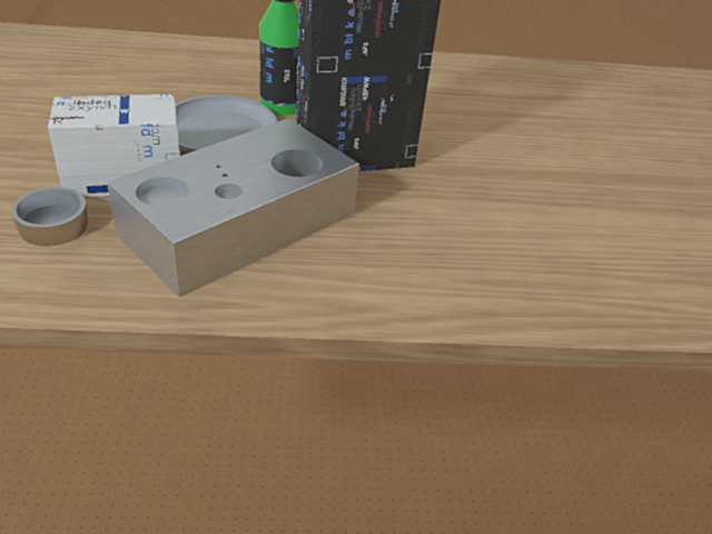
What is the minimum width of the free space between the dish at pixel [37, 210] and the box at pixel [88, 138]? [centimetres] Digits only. 1.4
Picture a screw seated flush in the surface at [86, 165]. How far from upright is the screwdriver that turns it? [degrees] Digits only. 90
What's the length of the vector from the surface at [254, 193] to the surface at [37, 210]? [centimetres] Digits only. 23.2
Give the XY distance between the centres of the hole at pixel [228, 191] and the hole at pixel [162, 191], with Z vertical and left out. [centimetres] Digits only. 6.1
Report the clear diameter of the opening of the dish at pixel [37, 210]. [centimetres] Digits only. 6.0
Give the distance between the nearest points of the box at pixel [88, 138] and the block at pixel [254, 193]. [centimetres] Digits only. 2.6
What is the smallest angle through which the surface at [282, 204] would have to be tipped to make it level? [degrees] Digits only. 89
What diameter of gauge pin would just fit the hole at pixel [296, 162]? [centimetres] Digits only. 5.2
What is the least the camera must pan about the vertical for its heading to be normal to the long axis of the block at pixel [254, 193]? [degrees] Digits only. 43
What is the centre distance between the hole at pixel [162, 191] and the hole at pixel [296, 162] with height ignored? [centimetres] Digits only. 13.8
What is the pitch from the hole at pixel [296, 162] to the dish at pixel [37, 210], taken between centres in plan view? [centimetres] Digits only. 24.4
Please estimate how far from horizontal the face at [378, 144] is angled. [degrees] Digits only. 90
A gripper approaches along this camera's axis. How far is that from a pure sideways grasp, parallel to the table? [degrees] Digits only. 40
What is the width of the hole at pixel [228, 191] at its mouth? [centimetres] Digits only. 2.6
